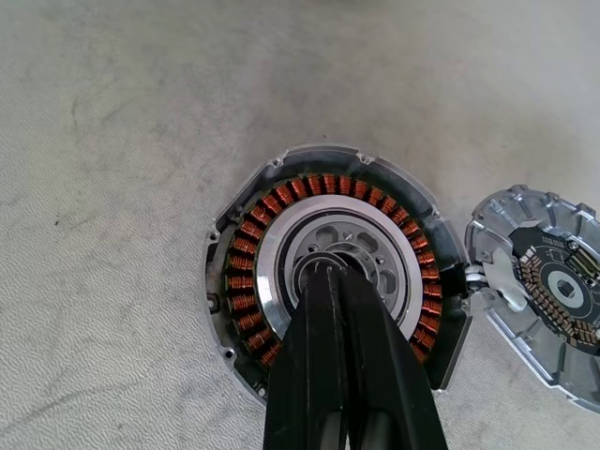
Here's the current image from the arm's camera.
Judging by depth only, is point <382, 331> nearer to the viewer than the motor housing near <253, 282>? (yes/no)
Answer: Yes.
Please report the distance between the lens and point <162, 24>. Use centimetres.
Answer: 16.0 cm.
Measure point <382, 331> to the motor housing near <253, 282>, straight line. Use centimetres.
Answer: 4.8 cm.
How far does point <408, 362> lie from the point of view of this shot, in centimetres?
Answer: 6.6 cm.
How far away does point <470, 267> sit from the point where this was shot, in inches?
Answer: 4.8 in.
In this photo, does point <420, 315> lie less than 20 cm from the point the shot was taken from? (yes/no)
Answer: Yes.
